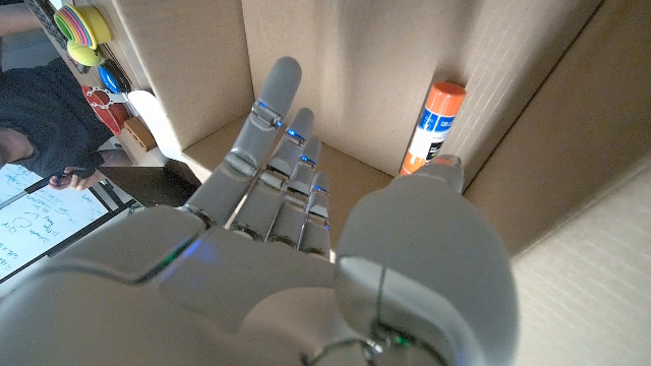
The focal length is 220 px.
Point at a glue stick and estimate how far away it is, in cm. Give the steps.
Location: (433, 128)
Edges: (417, 124), (446, 136)
Span in the image = √((446 - 417)² + (136 - 124)²) = 31 px
Real span ≈ 2.7 cm
Distance from the camera = focal length × real span / span in the image = 220 × 2.7 / 31 = 19.2 cm
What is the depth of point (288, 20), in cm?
24.0
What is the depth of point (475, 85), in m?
0.188
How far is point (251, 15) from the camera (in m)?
0.259
